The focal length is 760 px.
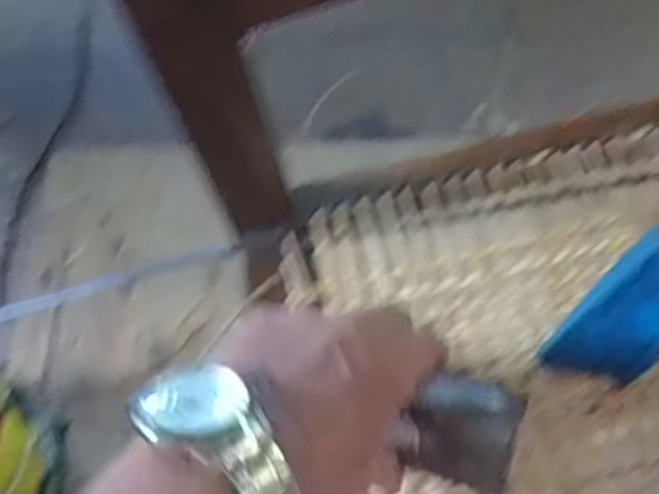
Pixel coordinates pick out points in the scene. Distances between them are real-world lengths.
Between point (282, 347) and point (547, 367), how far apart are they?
20.3 centimetres

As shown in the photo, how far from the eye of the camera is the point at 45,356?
37.52 inches

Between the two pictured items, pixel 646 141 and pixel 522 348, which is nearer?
pixel 522 348

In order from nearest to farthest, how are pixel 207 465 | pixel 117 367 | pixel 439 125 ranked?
pixel 207 465
pixel 117 367
pixel 439 125

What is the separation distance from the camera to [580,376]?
44.5 cm

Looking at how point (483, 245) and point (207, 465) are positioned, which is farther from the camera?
point (483, 245)

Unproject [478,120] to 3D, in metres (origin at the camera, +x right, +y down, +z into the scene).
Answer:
(0.214, -0.182, 1.080)

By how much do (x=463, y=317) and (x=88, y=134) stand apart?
28.68 inches

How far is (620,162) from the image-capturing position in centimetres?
51.9

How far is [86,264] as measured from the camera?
1016 mm

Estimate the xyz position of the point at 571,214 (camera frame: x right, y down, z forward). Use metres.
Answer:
(0.162, -0.022, 0.497)

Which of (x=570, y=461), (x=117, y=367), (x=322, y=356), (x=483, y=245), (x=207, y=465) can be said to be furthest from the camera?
(x=117, y=367)

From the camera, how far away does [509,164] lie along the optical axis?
528 millimetres

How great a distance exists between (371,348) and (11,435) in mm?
584

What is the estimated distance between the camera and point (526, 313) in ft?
1.55

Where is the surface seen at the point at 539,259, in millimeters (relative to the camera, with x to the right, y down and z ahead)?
(137, 8, 485)

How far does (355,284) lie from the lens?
493mm

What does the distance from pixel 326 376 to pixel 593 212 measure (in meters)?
0.27

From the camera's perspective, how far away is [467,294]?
18.78 inches

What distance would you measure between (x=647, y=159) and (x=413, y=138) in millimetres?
590

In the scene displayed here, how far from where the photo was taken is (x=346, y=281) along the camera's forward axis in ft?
1.62

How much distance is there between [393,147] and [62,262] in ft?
1.55

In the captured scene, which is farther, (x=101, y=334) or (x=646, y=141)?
(x=101, y=334)
